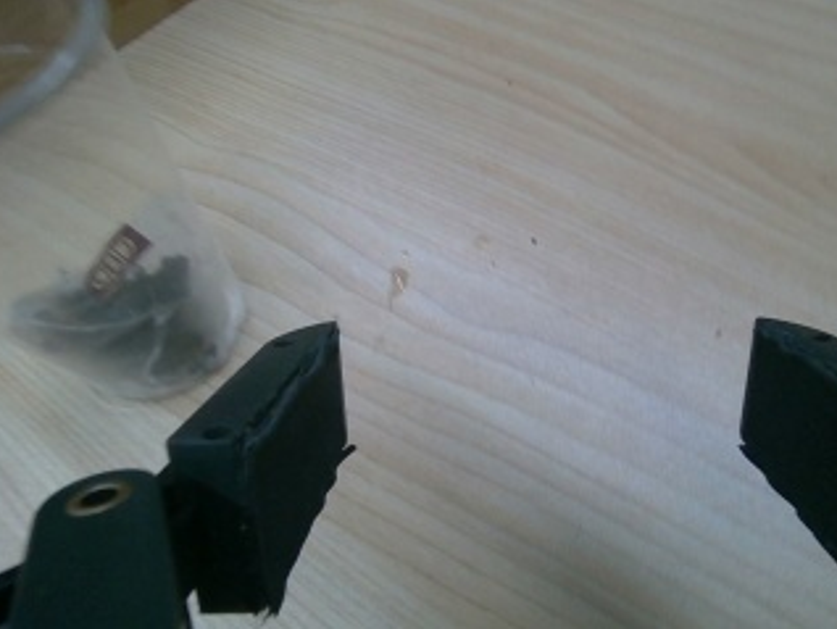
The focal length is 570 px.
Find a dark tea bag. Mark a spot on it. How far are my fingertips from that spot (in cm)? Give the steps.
Where the fingertips would meet: pixel (541, 346), depth ≈ 11.2 cm
Dark tea bag: pixel (138, 296), depth ≈ 14.3 cm
Ahead = object depth - fingertip depth = 14.3 - 11.2 = 3.1 cm
Right of the fingertips ≈ -9.9 cm
Down from the fingertips ≈ -1.1 cm
Straight-line distance = sqrt(ahead^2 + right^2 + down^2) = sqrt(3.1^2 + (-9.9)^2 + (-1.1)^2) = 10.4 cm
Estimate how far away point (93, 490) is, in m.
0.060
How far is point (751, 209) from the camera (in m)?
0.192
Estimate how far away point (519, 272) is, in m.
0.183
